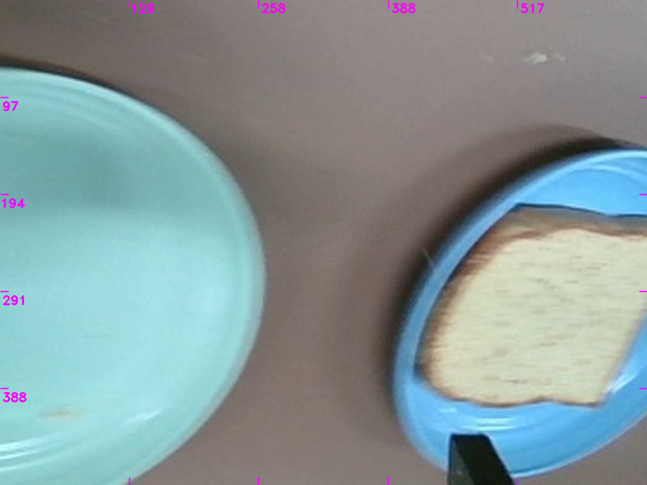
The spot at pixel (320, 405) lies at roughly forty-one centimetres from the camera.
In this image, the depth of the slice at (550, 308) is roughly forty centimetres.
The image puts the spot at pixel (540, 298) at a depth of thirty-nine centimetres.
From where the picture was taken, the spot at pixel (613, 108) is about thirty-nine centimetres away.
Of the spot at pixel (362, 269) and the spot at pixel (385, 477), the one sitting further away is the spot at pixel (385, 477).
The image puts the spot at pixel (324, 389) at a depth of forty centimetres.
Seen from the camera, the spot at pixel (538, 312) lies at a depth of thirty-nine centimetres.
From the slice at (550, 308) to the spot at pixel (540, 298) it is one centimetre.
